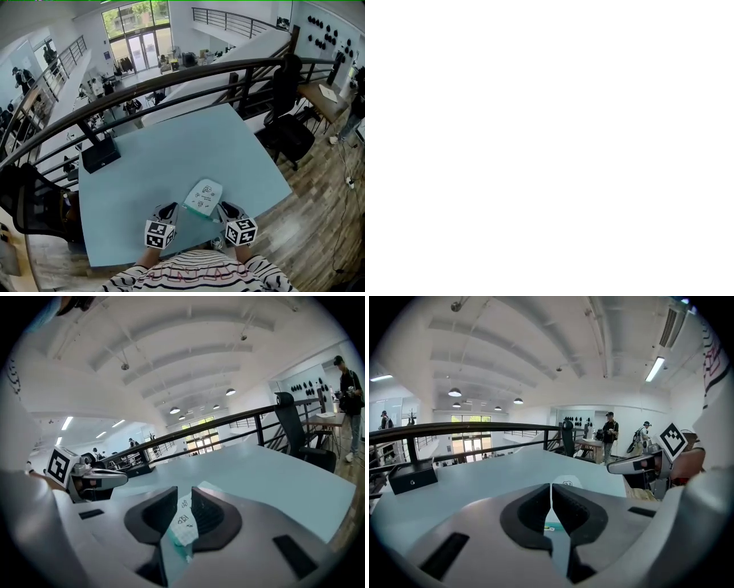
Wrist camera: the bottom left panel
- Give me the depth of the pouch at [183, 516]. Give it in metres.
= 0.225
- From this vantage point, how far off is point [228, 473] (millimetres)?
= 379
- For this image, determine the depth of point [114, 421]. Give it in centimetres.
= 455.0
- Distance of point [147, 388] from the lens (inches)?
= 147.1
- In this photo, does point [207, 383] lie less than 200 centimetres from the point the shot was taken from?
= No.
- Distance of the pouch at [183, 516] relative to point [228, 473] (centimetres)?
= 27.9
